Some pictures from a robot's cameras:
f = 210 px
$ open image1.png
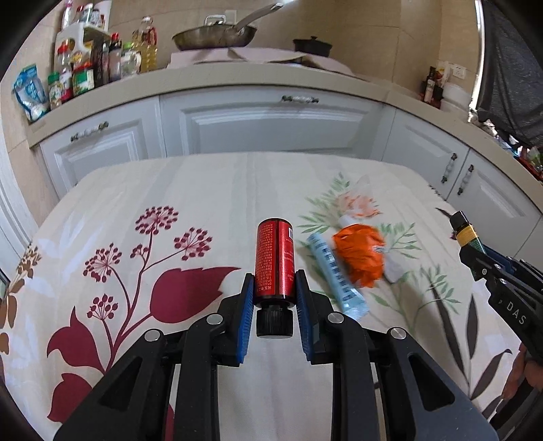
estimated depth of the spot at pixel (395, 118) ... 642 mm
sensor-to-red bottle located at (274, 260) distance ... 114 mm
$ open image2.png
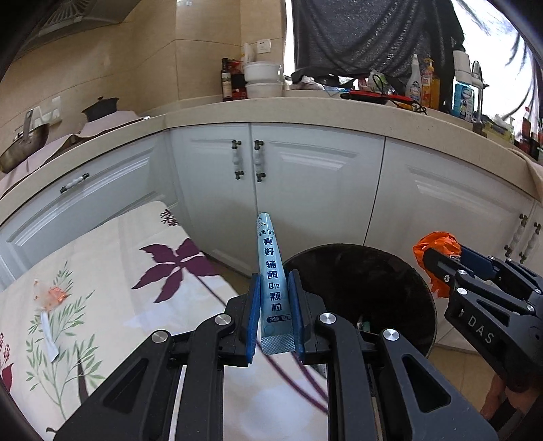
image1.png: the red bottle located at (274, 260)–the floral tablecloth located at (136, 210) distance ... 220 mm
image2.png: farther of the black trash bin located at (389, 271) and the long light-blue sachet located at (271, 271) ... the black trash bin
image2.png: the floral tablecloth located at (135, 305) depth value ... 187 mm
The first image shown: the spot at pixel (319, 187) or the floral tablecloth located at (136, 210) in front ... the floral tablecloth located at (136, 210)
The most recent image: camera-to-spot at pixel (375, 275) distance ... 357 mm
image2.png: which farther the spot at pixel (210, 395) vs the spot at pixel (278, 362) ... the spot at pixel (278, 362)
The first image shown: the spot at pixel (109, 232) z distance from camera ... 197 mm
